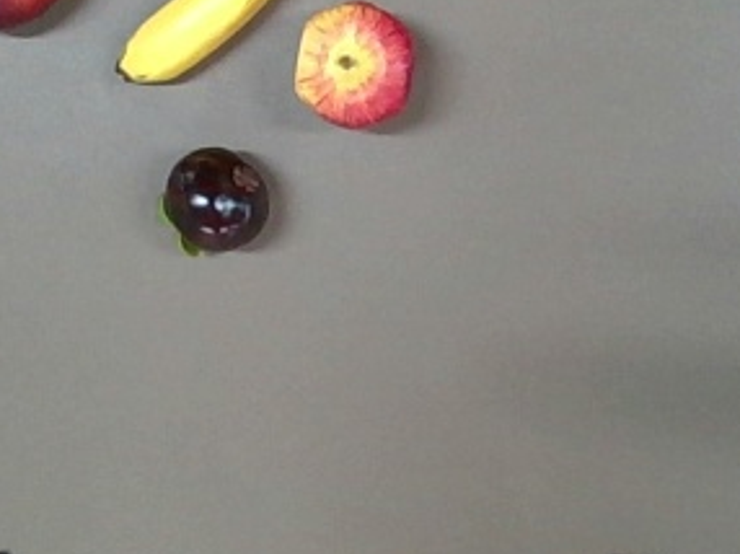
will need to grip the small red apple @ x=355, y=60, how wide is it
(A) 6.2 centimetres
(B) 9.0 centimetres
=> (A)
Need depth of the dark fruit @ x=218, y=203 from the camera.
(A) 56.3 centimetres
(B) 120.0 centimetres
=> (A)
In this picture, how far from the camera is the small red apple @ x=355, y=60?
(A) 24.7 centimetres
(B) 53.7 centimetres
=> (B)
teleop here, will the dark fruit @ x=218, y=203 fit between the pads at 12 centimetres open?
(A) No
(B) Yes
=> (B)
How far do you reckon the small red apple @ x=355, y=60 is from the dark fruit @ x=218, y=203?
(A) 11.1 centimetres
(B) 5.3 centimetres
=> (A)
